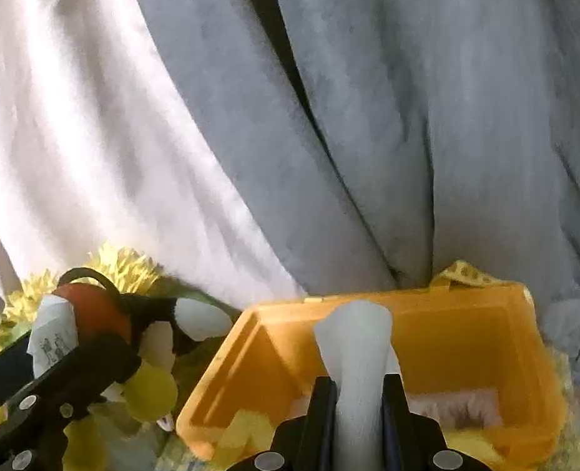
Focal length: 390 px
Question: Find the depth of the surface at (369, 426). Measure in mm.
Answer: 98 millimetres

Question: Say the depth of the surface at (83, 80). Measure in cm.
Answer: 36.2 centimetres

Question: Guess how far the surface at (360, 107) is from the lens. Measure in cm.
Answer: 30.2 centimetres

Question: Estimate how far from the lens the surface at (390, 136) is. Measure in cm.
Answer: 31.3 centimetres

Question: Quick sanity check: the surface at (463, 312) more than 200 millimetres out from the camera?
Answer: yes

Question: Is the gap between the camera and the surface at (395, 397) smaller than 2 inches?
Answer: no

